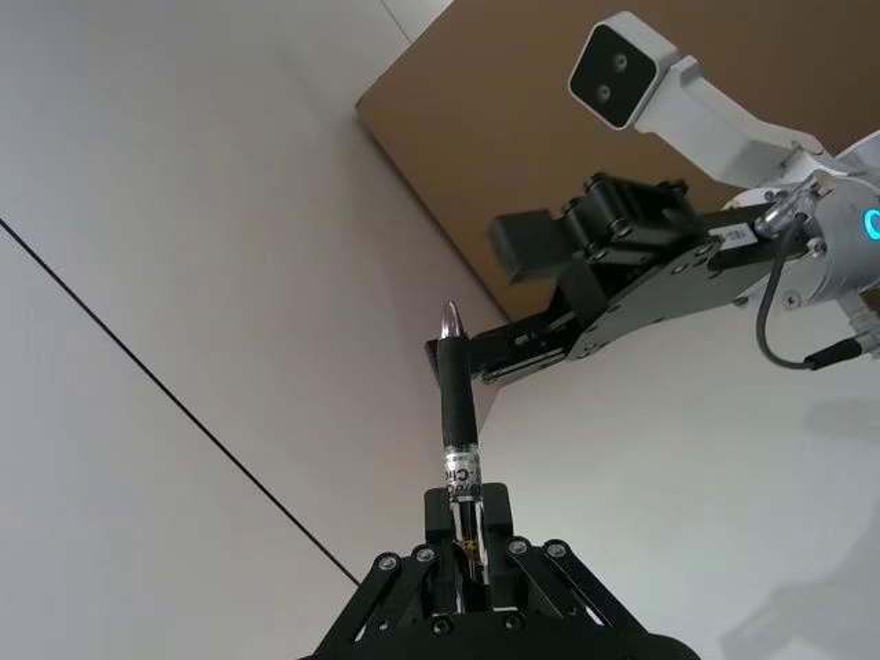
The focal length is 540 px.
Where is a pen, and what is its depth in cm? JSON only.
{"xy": [472, 516], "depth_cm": 16.9}
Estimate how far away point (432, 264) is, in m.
0.902
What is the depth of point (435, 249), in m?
0.926
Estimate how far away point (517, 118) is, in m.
0.764
